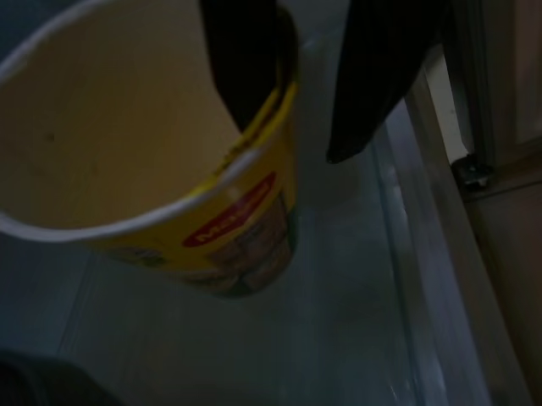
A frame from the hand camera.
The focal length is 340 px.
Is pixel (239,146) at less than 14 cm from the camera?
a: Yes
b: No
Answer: a: Yes
